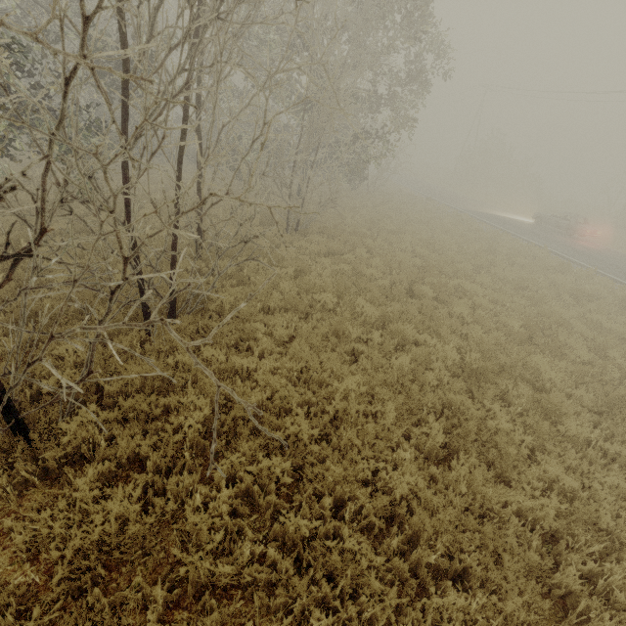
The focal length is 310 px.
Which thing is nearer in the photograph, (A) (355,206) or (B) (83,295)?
(B) (83,295)

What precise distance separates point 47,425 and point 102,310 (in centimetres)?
248

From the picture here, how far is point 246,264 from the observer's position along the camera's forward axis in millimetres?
9797

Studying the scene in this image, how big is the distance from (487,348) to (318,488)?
5449mm

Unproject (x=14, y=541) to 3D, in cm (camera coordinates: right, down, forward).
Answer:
(-307, 235, 321)

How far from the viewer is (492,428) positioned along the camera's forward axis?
523 cm

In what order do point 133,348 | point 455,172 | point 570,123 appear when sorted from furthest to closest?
point 570,123
point 455,172
point 133,348

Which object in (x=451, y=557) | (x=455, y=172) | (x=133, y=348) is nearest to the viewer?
(x=451, y=557)

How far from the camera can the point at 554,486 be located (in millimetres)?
4402

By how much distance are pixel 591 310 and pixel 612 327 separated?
1258 mm

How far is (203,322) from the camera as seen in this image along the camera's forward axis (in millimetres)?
6738

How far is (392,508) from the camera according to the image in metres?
3.96

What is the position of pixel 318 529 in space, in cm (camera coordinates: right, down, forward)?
(7, 272, 393)

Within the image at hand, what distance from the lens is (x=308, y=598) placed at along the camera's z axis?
10.3 feet

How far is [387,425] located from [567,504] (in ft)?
8.41

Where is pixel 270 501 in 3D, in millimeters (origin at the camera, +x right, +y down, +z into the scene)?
(-537, 2378, 3953)

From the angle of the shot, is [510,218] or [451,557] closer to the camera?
[451,557]

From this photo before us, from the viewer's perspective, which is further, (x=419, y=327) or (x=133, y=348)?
(x=419, y=327)

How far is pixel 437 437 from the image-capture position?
4.86 metres

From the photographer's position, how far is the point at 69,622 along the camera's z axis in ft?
9.06

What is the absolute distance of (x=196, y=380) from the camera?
5.49m

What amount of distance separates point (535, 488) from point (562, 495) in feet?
1.19
